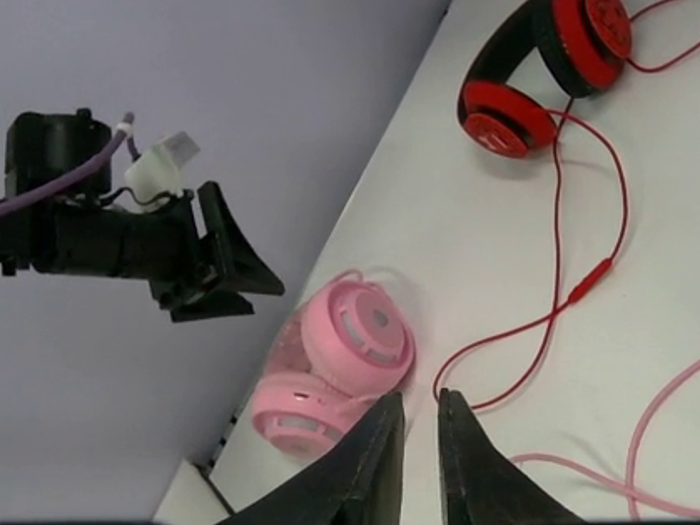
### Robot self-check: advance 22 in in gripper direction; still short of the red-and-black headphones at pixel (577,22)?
no

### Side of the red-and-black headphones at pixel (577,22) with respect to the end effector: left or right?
right

